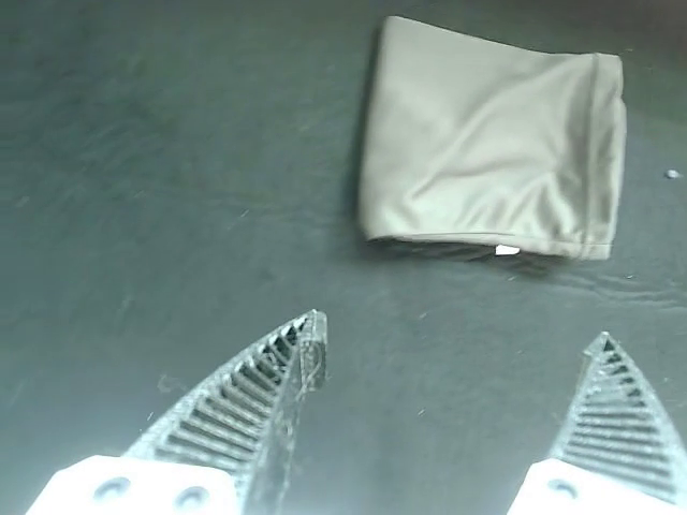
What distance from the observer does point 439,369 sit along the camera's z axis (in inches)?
12.61

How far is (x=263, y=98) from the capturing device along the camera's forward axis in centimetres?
31.6

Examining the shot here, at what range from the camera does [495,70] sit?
331mm

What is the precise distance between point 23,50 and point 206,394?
0.989 ft

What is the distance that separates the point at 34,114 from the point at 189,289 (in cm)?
13.9

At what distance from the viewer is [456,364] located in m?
0.32

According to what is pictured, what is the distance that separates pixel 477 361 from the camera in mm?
326

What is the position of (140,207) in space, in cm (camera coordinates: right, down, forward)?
(-13.1, -3.1, 29.6)

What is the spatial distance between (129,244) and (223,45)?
140mm

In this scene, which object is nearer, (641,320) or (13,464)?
(13,464)

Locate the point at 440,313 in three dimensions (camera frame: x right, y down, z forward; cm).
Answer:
(5.7, 3.8, 32.4)

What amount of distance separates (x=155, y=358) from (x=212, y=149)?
0.13m

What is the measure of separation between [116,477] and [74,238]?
0.828 feet

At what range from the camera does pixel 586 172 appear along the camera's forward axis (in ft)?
1.06

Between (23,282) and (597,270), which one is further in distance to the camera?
(597,270)

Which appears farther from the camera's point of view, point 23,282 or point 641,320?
point 641,320

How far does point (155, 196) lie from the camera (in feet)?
0.98

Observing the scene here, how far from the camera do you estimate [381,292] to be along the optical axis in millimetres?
318

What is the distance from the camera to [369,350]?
313 mm

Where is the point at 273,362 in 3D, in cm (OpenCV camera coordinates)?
(-1.9, 2.3, 10.9)

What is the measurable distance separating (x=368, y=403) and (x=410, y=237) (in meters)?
0.11
